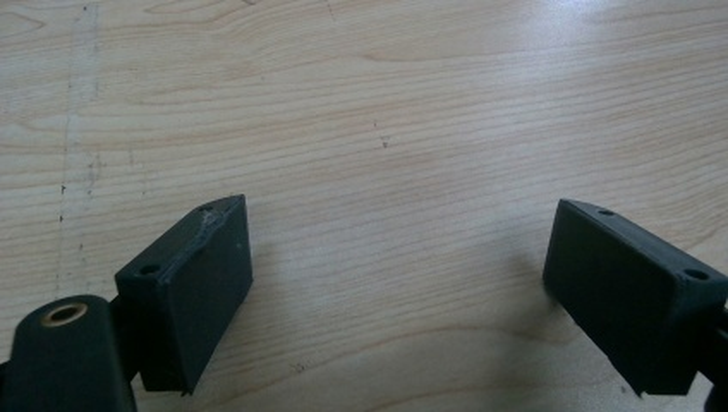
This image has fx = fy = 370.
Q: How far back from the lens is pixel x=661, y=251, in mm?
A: 65 mm.
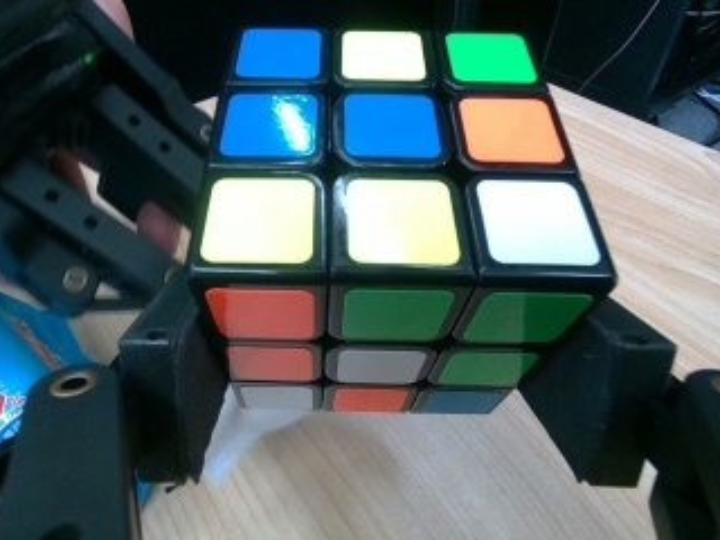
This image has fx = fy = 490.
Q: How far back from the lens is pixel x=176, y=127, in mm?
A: 132 mm.
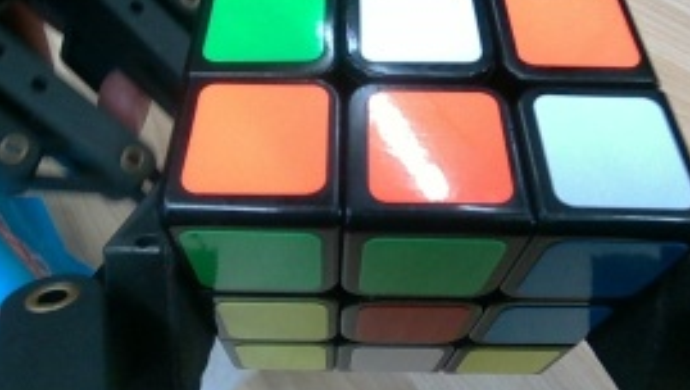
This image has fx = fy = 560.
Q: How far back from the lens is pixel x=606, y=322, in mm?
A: 72 mm.
